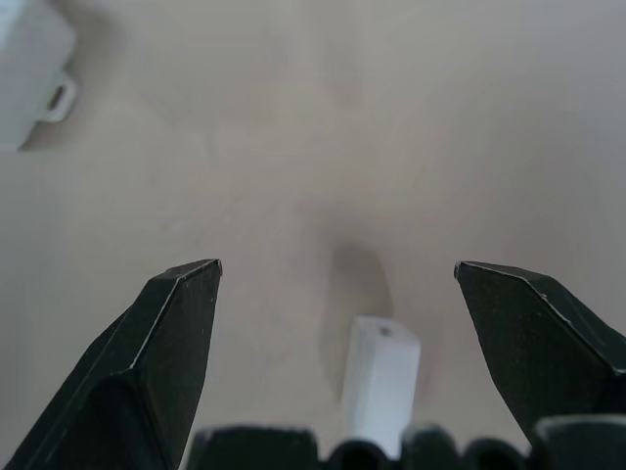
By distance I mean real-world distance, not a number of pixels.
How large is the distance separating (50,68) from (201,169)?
0.239 ft

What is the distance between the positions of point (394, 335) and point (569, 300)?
0.321ft

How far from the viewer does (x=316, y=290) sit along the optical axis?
0.173 m

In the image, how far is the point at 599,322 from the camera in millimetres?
65

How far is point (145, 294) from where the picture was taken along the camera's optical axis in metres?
0.071

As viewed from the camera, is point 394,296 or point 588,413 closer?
point 588,413

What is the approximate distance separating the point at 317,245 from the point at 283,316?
35 millimetres

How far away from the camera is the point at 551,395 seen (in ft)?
0.223

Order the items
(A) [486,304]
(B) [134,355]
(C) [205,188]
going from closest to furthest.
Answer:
(B) [134,355], (A) [486,304], (C) [205,188]

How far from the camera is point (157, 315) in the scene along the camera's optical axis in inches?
2.63

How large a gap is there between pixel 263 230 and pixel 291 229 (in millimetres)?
13

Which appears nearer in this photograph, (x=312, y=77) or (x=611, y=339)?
(x=611, y=339)

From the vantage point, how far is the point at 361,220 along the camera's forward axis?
174mm

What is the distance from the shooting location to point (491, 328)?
0.287 feet

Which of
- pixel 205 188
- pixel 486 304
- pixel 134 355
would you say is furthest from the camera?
pixel 205 188

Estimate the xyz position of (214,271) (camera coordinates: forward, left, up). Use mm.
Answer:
(101, 24, -10)

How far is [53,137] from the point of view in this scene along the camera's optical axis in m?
0.162

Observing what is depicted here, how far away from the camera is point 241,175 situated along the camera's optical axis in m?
0.171

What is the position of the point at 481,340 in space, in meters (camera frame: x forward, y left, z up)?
(0.092, -0.041, -0.025)

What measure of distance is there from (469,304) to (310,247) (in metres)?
0.085

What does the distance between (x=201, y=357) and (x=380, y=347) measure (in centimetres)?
9.0

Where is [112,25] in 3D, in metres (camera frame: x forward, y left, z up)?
(0.162, 0.083, 0.088)
